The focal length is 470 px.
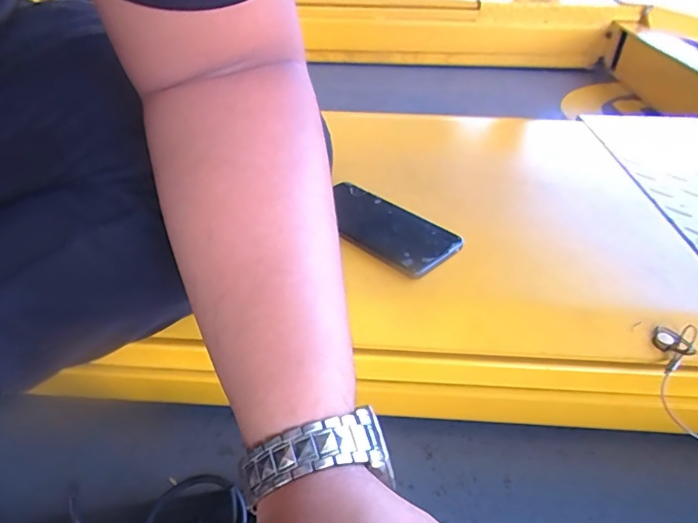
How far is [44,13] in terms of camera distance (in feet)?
1.21

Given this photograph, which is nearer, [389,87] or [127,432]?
[127,432]

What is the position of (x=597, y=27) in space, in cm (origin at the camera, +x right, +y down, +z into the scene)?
(88.6, -83.3, 168.4)

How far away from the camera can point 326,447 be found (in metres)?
0.19

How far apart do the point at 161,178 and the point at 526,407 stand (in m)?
0.39

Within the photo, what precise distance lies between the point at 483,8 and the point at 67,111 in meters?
1.67

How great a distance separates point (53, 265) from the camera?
0.971ft

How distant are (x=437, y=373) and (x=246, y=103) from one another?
25.4 cm

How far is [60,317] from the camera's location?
1.016 feet

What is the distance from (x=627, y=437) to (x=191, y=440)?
0.46 meters

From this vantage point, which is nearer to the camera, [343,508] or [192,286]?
[343,508]

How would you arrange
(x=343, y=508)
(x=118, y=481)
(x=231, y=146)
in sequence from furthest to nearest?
(x=118, y=481) > (x=231, y=146) > (x=343, y=508)

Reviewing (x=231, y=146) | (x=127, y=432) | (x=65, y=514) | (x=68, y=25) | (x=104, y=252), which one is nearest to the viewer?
(x=231, y=146)

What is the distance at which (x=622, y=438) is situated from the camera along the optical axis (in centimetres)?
50.0

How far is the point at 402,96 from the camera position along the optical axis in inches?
65.28

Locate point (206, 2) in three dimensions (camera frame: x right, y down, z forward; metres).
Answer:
(-0.067, -0.121, 0.222)

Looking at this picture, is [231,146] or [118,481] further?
[118,481]

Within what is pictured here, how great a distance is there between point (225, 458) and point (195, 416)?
0.07 metres

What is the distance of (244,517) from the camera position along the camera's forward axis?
40.1 cm

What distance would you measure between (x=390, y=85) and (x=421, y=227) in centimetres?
134.7

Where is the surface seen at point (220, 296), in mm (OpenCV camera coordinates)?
(-60, 16, 221)

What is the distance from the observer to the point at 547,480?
18.58 inches

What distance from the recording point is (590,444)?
498mm
